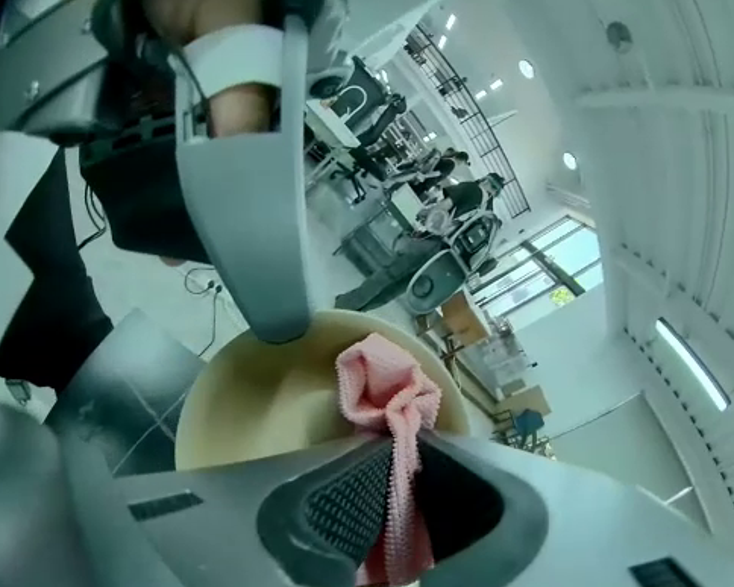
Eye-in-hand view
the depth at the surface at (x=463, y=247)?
Its depth is about 140 centimeters.
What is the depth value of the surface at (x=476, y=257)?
Roughly 140 centimeters from the viewpoint.
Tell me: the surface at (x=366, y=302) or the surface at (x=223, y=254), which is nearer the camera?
The surface at (x=223, y=254) is closer.
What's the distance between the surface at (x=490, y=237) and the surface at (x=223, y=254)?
Close to 159 centimeters.
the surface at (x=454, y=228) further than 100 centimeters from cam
Yes
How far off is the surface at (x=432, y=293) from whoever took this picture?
It's 147 centimeters away.
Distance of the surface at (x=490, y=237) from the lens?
Close to 136 centimeters.
